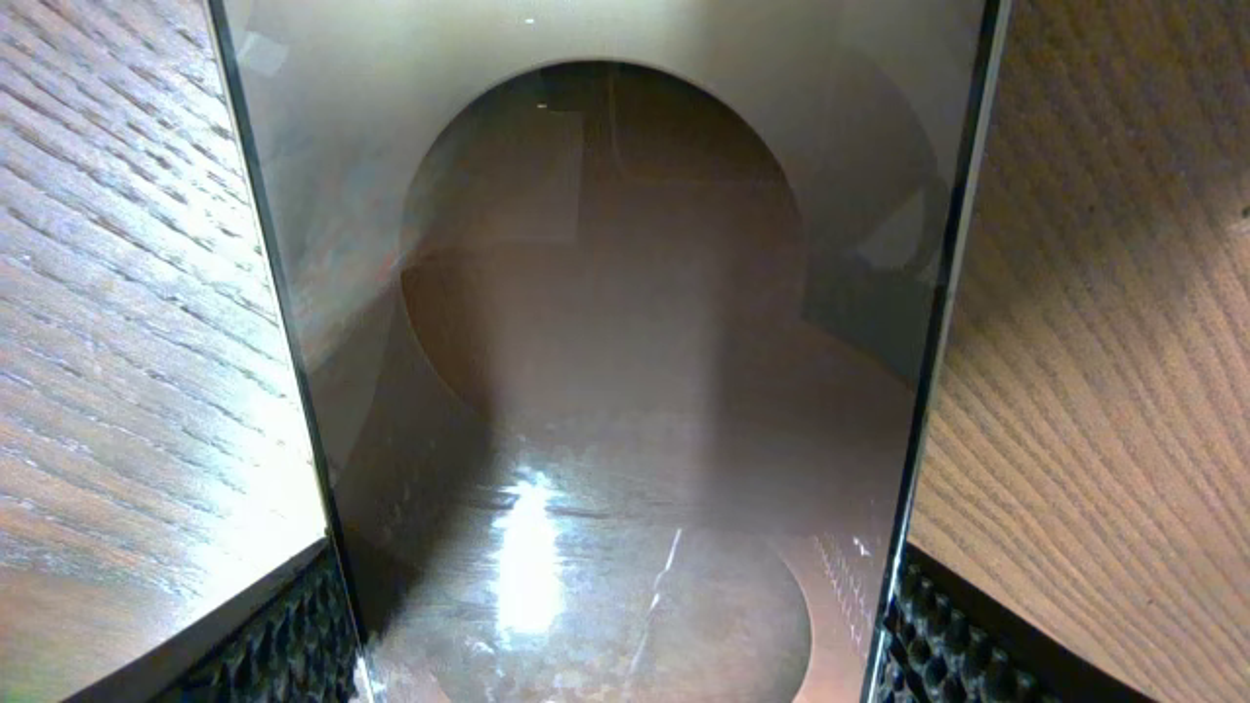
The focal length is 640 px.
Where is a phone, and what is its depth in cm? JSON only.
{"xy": [614, 202], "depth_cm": 6.5}
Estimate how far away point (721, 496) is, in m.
0.08
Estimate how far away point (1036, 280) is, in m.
0.10
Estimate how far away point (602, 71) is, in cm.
6.1
